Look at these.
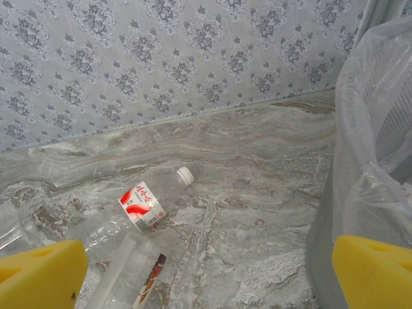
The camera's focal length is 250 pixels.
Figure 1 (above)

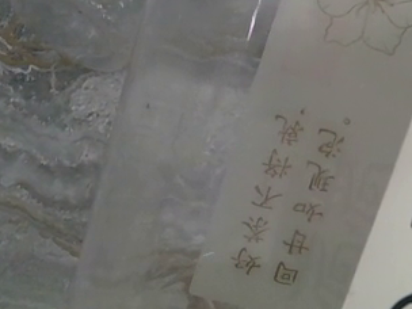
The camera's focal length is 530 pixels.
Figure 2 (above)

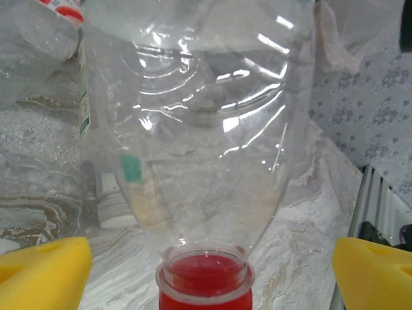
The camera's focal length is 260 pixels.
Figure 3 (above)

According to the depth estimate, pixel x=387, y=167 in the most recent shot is 61.6 centimeters from the camera.
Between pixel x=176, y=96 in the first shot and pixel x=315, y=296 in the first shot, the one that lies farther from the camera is pixel x=176, y=96 in the first shot.
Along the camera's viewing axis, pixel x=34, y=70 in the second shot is 27.4 centimeters out.
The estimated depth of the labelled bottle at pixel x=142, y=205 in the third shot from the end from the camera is 38.1 centimeters.
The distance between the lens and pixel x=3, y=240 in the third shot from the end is 44.4 centimeters.
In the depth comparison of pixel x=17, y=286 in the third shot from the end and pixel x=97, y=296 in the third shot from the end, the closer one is pixel x=17, y=286 in the third shot from the end.
